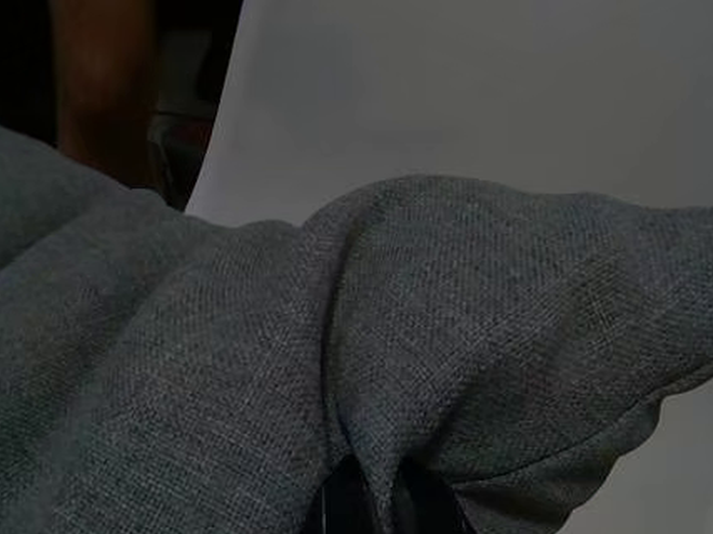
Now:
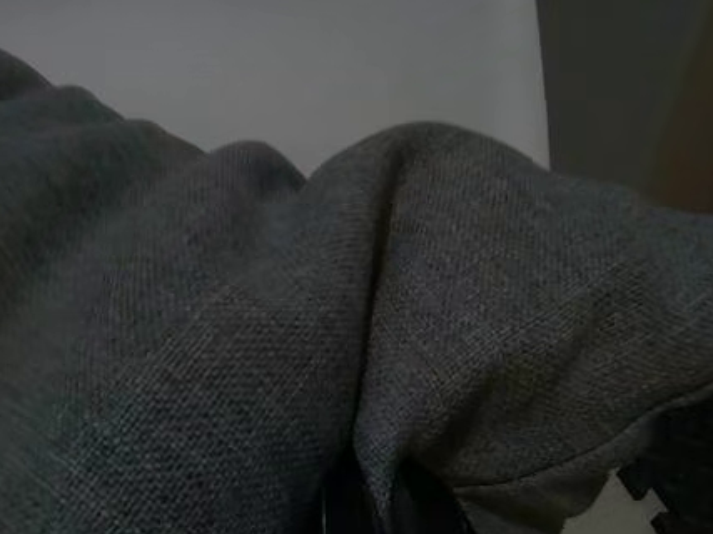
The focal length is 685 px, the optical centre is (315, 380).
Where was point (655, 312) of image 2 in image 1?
moved
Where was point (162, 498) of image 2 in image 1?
moved
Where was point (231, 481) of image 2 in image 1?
moved
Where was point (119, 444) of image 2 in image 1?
moved
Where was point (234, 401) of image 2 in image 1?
moved
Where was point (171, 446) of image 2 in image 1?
moved
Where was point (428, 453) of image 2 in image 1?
on the gripper
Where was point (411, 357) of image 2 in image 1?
moved
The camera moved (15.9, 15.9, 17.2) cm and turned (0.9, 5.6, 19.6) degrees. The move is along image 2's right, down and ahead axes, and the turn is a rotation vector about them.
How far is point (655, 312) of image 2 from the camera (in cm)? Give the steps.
Same point in image 1: it moved, so can't triangulate
Depth ≈ 10.2 cm
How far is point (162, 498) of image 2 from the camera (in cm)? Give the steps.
Same point in image 1: it moved, so can't triangulate
Depth ≈ 7.8 cm
